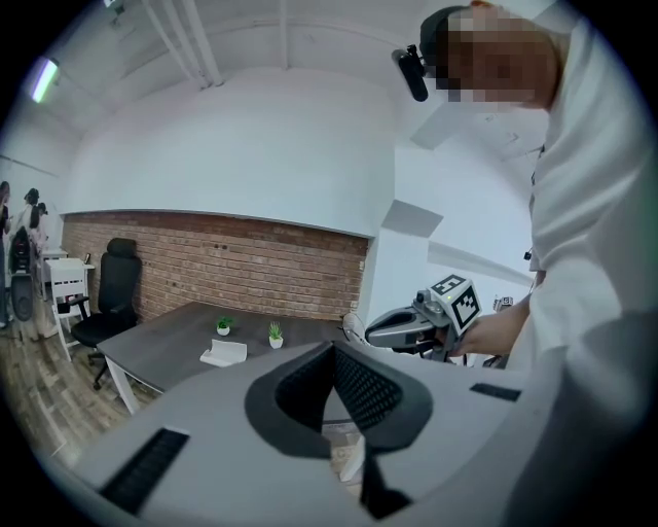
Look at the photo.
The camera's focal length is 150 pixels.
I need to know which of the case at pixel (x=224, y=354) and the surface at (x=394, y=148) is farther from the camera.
surface at (x=394, y=148)
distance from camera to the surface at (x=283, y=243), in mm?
1090
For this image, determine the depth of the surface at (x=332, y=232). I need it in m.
1.136
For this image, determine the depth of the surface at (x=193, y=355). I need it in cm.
45.5
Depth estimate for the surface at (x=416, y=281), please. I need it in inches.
40.6
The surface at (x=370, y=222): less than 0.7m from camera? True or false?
false
